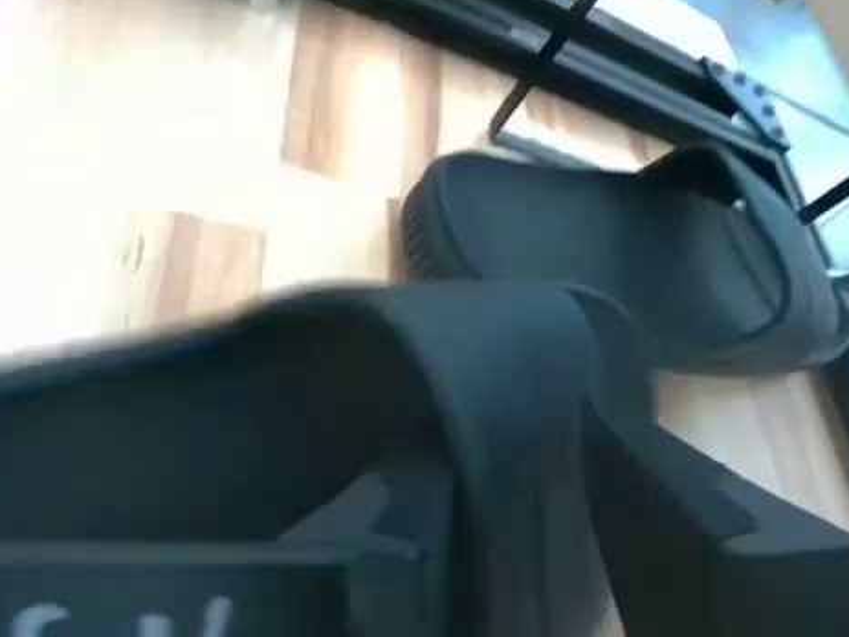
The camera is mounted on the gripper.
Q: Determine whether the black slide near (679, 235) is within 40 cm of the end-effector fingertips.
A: yes
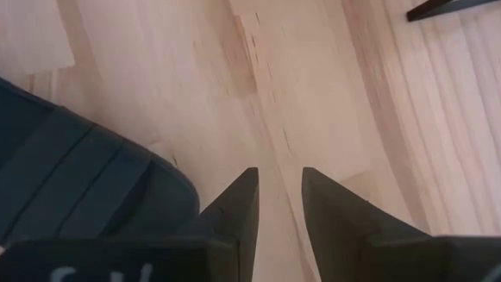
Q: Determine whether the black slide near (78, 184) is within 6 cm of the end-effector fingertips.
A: no
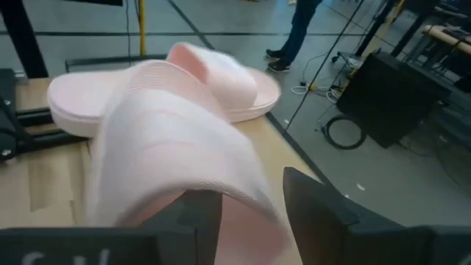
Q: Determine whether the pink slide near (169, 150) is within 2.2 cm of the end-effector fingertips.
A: no
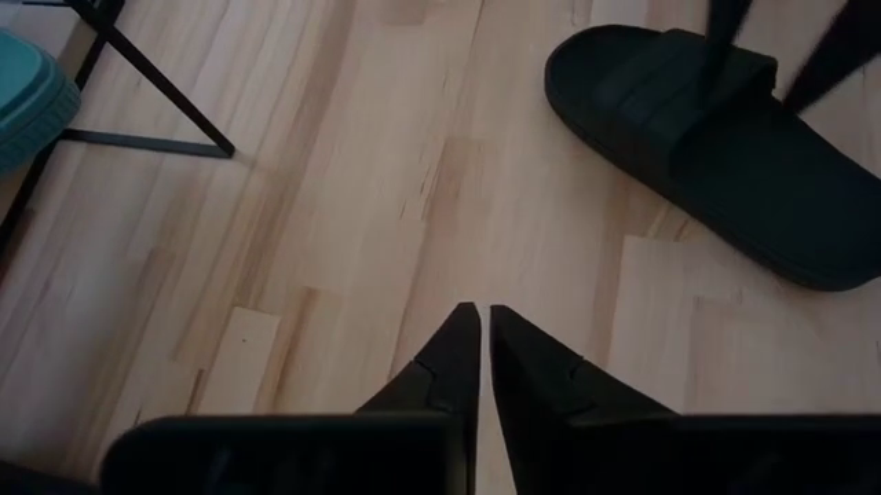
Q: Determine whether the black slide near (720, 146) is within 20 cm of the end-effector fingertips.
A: no
